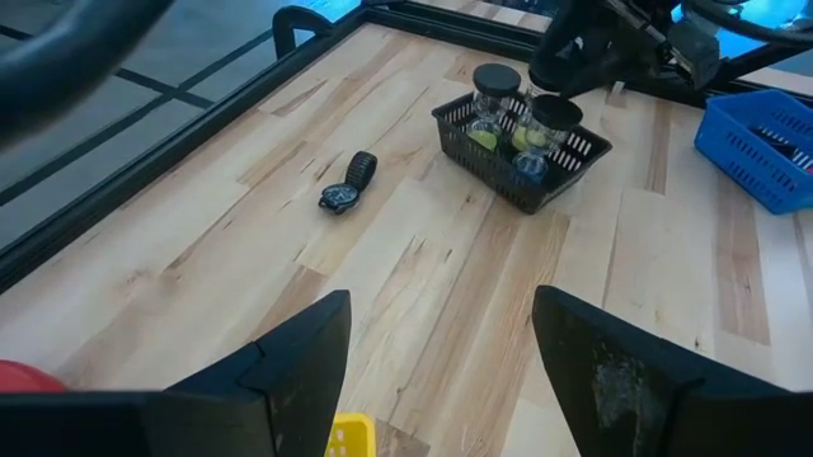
(1) Sweeping your gaze up the frame from its lower edge, which would you notice first, the watch or the black lid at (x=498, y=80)?
Solution: the watch
(2) With pixel x growing to the right, is the x of the watch minus the x of the black lid positive or negative?
Solution: negative
(3) Scanning the photo from top to bottom, which of the watch or the black lid would you reach first?
Solution: the black lid
(4) A gripper heading camera-left to come level with the watch halts here. Which error is this, stopped short or overshot?
Solution: stopped short
